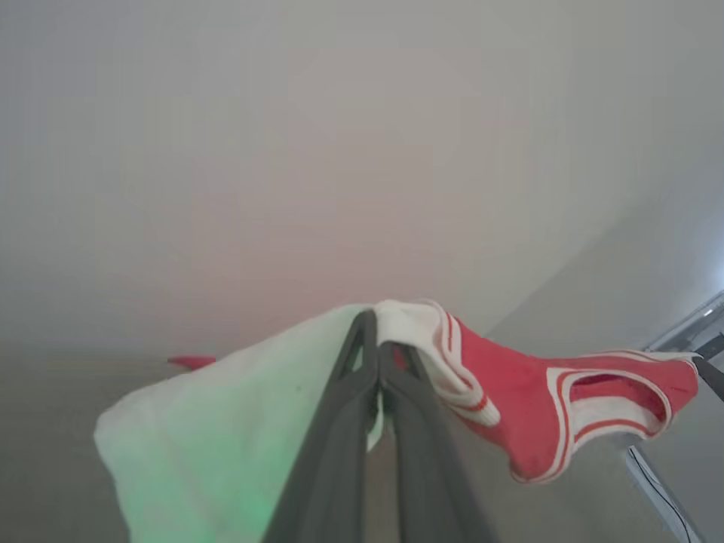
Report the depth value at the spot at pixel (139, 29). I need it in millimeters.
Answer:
243 millimetres
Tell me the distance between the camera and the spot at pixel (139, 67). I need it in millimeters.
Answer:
256 millimetres
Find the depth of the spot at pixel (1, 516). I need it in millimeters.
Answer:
162 millimetres
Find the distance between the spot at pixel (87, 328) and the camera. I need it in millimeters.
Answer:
370 millimetres
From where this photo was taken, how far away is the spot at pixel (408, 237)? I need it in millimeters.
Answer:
432 millimetres
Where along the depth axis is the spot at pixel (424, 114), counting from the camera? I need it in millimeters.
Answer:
344 millimetres
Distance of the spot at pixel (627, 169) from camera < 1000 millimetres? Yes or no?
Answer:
yes
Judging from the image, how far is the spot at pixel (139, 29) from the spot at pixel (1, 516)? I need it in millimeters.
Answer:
281 millimetres
